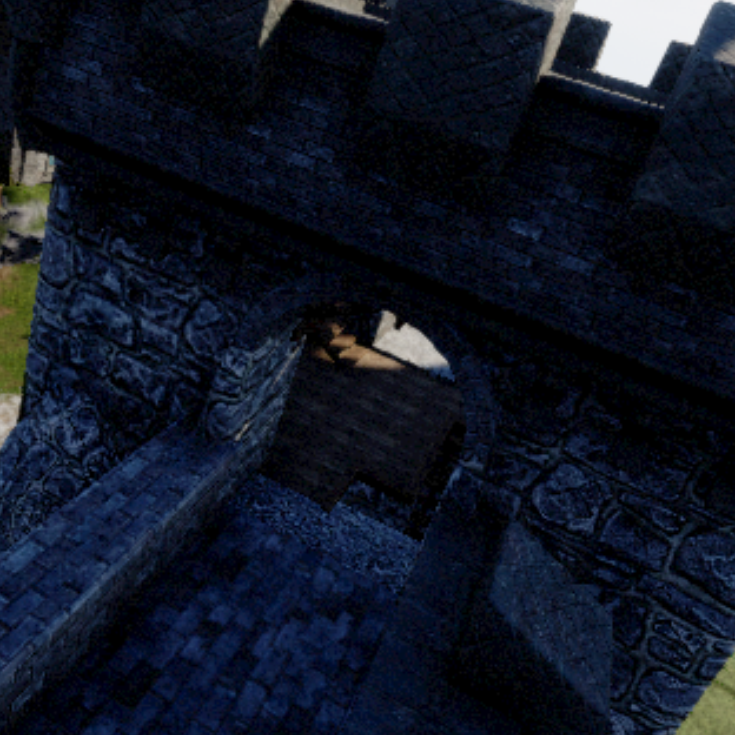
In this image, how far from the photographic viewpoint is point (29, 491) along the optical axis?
10.5 meters

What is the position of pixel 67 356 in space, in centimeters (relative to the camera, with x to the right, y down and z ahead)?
(-432, -17, 1041)

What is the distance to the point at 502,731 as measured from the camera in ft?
21.9

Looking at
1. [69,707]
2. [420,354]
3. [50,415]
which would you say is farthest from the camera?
[420,354]

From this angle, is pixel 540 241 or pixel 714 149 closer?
pixel 714 149

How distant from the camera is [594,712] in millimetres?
6531

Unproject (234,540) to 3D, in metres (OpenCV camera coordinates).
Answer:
(-1.80, 2.24, 9.97)

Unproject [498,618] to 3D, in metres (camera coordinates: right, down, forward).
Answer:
(1.03, 2.03, 6.51)

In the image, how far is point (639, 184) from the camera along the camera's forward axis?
6.50 m

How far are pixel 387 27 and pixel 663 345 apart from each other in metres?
4.02

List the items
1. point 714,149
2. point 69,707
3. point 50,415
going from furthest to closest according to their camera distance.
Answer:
point 50,415 > point 69,707 > point 714,149

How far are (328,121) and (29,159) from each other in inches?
1186

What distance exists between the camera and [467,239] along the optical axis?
25.0 ft

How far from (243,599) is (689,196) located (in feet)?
21.4

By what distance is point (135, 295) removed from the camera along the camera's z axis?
9.68m

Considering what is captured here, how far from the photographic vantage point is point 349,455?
1344 centimetres

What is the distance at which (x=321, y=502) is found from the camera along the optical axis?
1203 cm

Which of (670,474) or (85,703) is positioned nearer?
(85,703)

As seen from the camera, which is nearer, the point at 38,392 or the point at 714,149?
the point at 714,149

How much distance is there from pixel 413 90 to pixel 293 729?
6426 mm

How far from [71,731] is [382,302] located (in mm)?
5293

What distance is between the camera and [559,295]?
7549mm

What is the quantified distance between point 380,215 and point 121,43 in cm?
353
